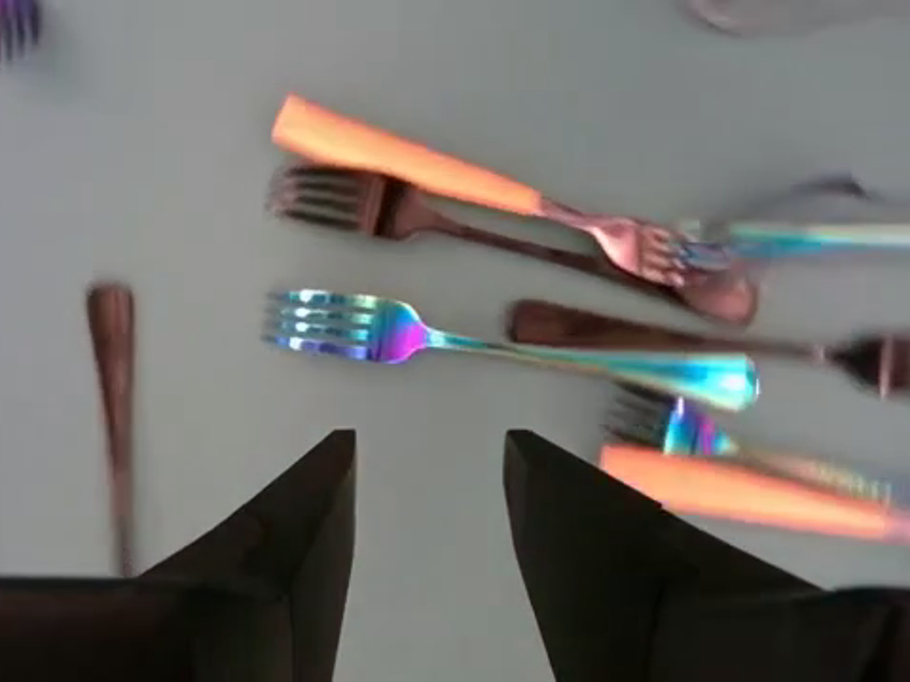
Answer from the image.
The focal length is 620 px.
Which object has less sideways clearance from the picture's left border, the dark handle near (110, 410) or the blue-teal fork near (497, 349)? the dark handle
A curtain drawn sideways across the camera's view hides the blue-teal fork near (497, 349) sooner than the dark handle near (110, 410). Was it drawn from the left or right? right
